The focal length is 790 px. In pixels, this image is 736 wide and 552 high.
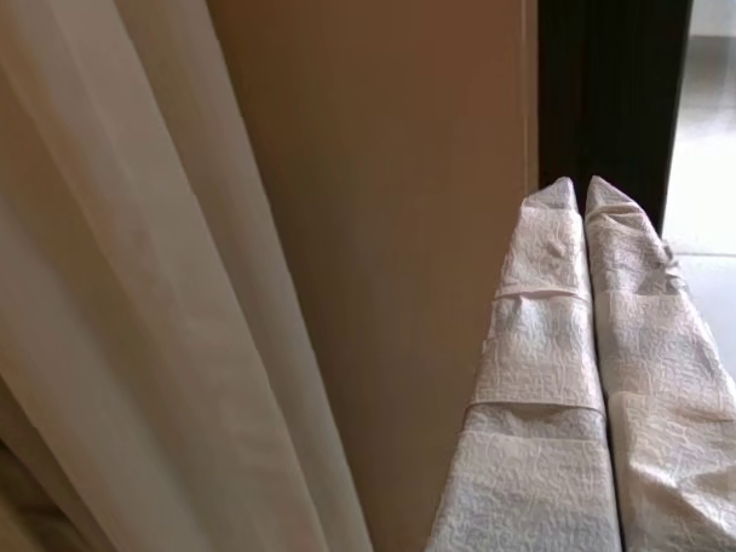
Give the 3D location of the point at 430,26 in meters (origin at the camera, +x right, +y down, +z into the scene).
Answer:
(0.041, -0.160, 0.510)

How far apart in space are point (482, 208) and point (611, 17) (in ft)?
0.63

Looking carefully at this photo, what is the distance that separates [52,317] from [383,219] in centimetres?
23.6

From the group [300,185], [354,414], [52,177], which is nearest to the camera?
[52,177]

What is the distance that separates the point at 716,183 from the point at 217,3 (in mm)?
1547

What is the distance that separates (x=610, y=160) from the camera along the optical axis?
71.0 cm

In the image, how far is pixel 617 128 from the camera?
688mm

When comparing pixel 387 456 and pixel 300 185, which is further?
pixel 387 456

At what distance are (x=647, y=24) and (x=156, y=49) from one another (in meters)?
0.38

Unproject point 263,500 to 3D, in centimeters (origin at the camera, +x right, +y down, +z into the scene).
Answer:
(-8.5, 19.4, 70.8)

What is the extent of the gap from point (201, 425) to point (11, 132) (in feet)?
0.88

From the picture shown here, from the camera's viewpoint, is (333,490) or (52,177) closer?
(52,177)

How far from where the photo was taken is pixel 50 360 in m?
0.57

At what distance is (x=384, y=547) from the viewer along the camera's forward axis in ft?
3.33

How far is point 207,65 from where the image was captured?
1.603 ft

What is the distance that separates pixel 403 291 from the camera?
0.68 metres

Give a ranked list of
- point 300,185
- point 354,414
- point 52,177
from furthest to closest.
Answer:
point 354,414, point 300,185, point 52,177

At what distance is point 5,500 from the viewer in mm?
681

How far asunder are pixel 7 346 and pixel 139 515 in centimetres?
21.5

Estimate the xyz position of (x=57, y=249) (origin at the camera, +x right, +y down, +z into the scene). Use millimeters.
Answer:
(-182, -15, 518)

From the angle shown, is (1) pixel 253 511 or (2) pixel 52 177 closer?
(2) pixel 52 177

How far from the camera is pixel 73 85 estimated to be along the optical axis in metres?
0.45

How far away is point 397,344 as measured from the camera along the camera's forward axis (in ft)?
2.41
